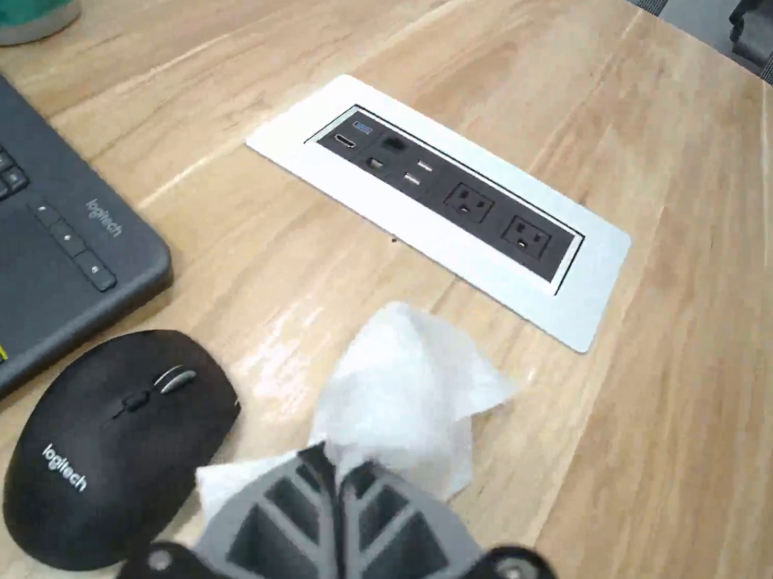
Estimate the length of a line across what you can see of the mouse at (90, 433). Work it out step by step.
Actual size ≈ 6.7 cm
Edges: (39, 399), (186, 498)
Apparent size = √((186 − 39)² + (498 − 399)²) = 177 px
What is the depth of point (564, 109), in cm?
41.8
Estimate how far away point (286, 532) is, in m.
0.081
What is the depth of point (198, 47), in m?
0.381
